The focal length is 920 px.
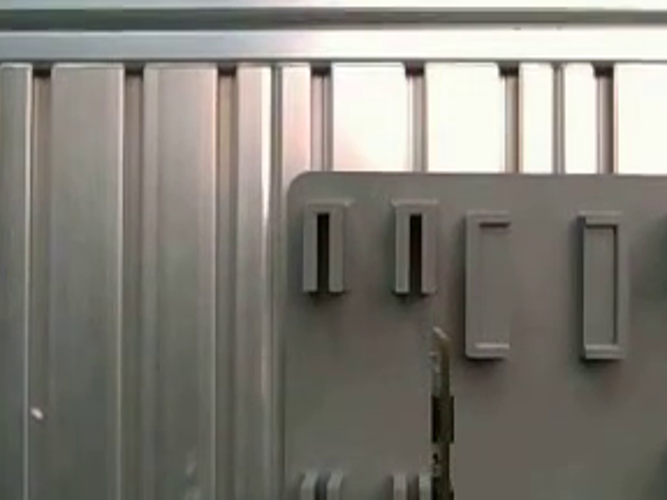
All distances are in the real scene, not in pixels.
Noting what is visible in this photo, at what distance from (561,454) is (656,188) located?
116mm

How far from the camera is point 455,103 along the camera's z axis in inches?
15.06

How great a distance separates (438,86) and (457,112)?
0.01 m

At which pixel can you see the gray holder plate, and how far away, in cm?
(533,457), 37.1 cm

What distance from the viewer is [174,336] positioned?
0.39 m

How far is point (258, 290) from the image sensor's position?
15.15 inches

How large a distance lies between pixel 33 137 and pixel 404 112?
0.16m

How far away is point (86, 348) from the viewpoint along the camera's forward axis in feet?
1.28

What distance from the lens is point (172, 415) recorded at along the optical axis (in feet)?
1.27

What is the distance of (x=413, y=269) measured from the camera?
36.6 cm

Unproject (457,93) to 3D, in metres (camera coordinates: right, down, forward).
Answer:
(0.052, -0.065, 0.383)

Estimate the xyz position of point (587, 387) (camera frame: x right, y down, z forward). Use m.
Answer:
(0.103, 0.056, 0.369)

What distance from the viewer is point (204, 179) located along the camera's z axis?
388mm

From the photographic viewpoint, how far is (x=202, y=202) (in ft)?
1.27
